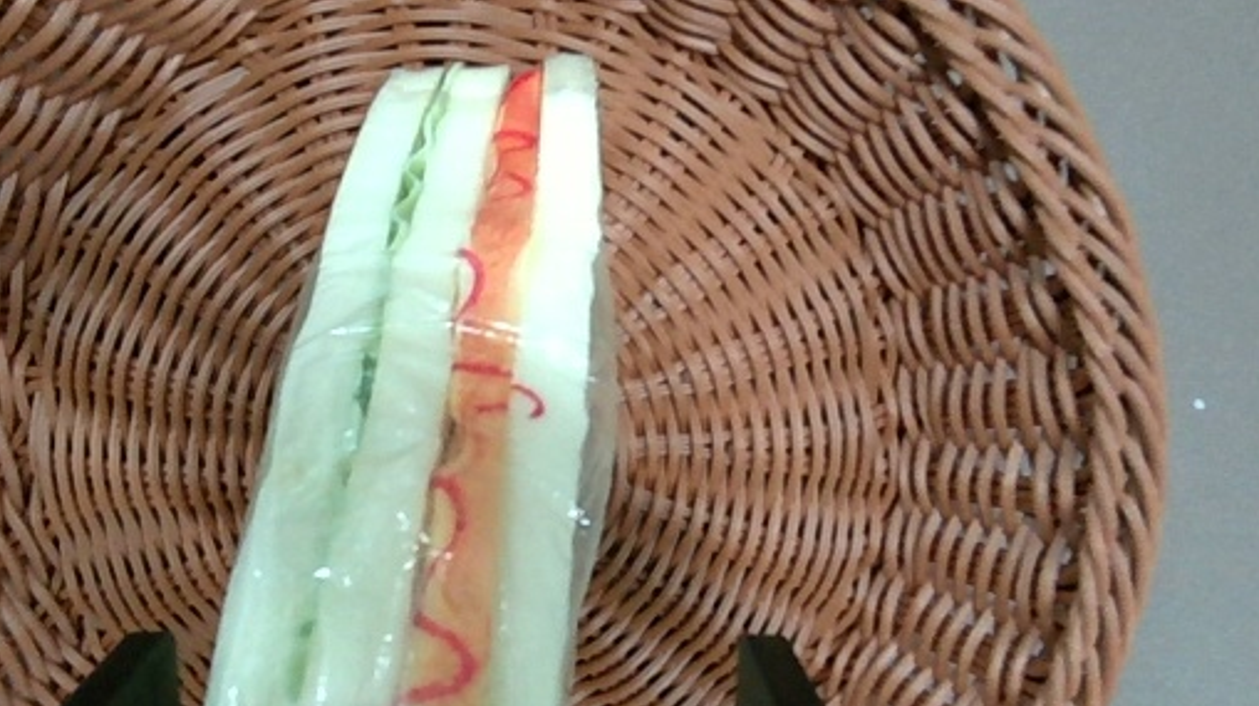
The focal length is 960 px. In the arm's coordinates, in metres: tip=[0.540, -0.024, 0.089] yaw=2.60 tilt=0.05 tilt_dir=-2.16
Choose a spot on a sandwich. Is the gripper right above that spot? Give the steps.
Sandwich: at (420, 479)
Going straight down, the gripper lands at: (465, 649)
Gap right in the picture ~ -0.004 m
Gap up in the picture ~ 0.035 m
Picture right, in the arm's axes = (cos(yaw), sin(yaw)) = (cos(2.60), sin(2.60)) = (-0.857, 0.516)
Picture up, in the arm's axes = (-sin(yaw), cos(yaw)) = (-0.516, -0.857)
Move = gap right * picture right + gap up * picture up = -0.004 * (-0.857, 0.516) + 0.035 * (-0.516, -0.857) = (-0.015, -0.032) m
New position = tip + move = (0.540, -0.024) + (-0.015, -0.032) = (0.525, -0.056) m
Distance to move = sqrt((-0.015)**2 + (-0.032)**2) = 0.035 m
Lined up (within 0.02 m)? 0.035 >= 0.02, so no
